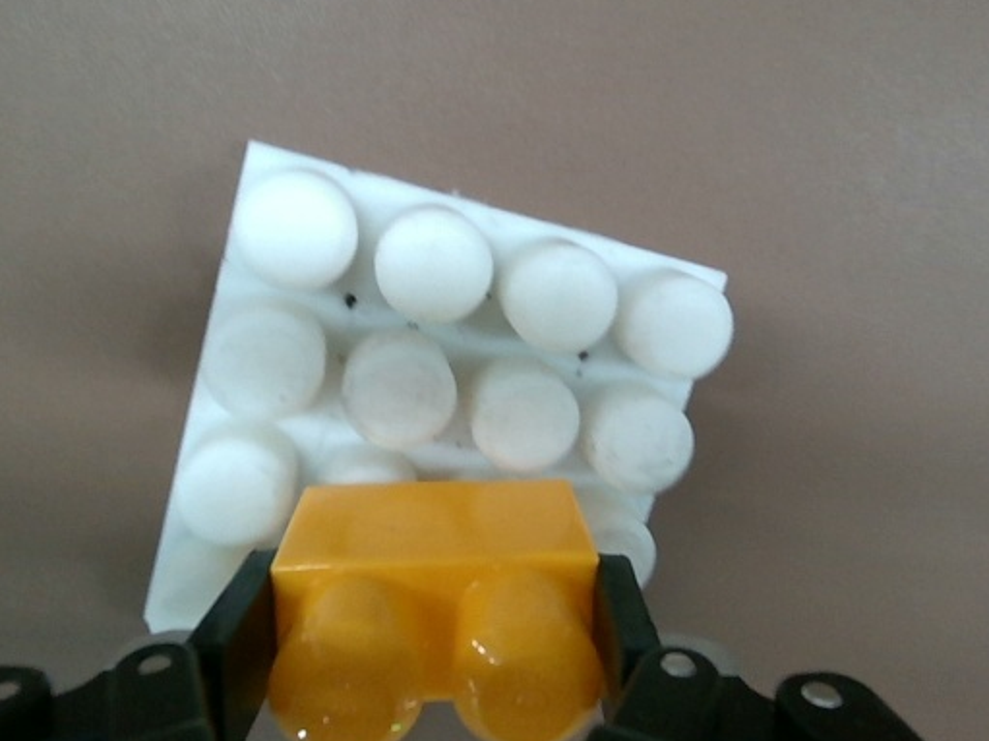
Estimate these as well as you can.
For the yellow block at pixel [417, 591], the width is 6.0 centimeters.
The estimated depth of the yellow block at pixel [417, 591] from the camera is 13.9 centimeters.
